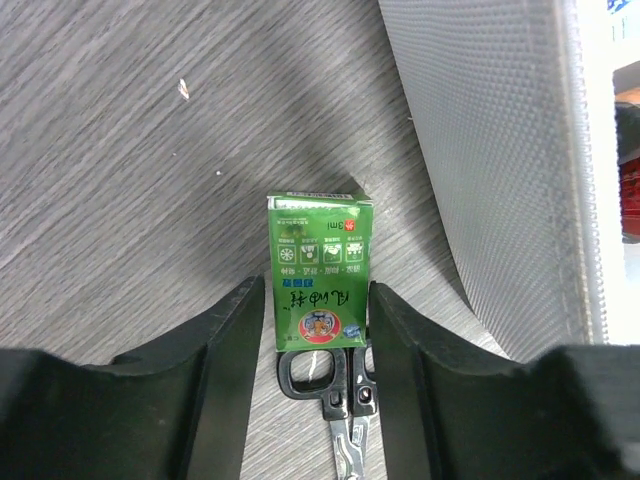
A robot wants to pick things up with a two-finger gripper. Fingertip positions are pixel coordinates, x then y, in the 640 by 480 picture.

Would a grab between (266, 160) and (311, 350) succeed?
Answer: Yes

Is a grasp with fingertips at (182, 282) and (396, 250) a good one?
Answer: No

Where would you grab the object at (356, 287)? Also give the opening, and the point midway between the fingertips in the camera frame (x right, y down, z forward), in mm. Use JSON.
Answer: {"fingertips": [[240, 333], [389, 311]], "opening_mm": 61, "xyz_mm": [-2, 32, 158]}

